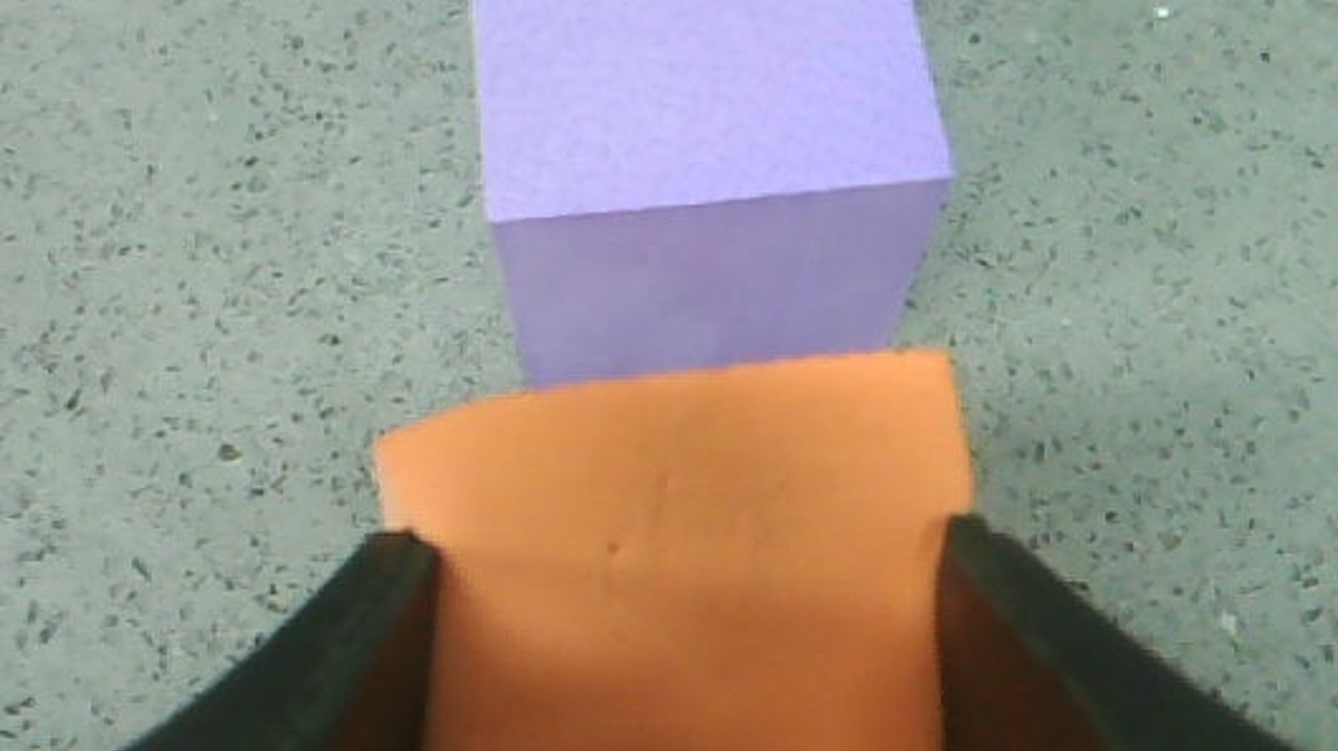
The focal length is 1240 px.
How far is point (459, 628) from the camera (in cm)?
11.2
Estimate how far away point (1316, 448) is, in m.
0.208
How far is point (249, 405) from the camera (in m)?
0.208
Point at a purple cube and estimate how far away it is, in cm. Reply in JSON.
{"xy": [704, 97], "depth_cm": 16.4}
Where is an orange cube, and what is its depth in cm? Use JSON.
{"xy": [681, 615], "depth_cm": 11.3}
